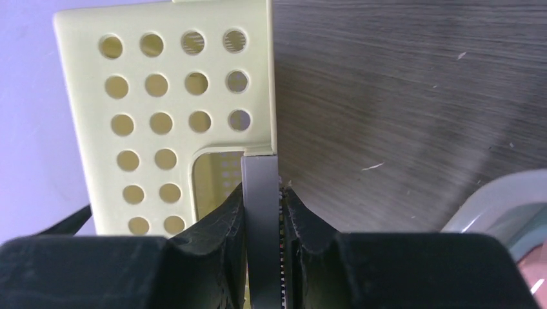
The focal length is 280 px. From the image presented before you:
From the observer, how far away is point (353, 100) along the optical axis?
28.7 centimetres

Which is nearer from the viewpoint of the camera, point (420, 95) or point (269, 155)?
point (269, 155)

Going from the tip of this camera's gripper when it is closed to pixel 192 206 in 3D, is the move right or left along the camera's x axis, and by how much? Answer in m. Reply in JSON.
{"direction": "left", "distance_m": 0.037}

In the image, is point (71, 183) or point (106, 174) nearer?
point (106, 174)

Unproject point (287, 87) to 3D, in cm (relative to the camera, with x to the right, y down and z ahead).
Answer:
(2.2, -8.8, 34.9)

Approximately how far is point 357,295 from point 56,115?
630 mm

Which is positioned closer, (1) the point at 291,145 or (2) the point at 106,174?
(2) the point at 106,174

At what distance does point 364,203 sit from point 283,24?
0.228 meters

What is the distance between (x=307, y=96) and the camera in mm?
329

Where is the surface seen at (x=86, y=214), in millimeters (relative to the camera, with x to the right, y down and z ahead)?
(-189, 58, 284)

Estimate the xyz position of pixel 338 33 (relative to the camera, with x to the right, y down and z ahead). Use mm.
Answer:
(69, -127, 283)

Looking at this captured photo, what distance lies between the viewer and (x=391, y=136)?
0.266 m

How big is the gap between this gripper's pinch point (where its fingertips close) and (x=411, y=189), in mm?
178

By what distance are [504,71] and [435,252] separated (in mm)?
231

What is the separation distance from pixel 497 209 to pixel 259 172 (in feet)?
0.350

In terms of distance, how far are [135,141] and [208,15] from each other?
69 mm

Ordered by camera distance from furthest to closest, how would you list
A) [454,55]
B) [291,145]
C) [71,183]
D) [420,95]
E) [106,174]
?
[71,183] → [291,145] → [420,95] → [454,55] → [106,174]

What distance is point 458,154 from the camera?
228 millimetres

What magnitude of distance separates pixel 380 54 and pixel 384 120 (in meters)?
0.062

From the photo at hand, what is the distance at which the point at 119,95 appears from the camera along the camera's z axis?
13.2cm

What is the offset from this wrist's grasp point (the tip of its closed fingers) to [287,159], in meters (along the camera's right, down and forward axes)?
(0.026, -0.016, 0.227)

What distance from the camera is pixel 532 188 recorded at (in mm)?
116

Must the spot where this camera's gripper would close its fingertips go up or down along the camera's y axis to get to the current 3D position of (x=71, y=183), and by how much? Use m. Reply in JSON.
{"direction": "down", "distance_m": 0.034}

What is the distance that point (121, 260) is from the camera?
0.032 meters

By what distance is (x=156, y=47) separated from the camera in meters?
0.126

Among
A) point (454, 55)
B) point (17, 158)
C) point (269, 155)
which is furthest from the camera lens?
point (17, 158)

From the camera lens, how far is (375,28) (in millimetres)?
255
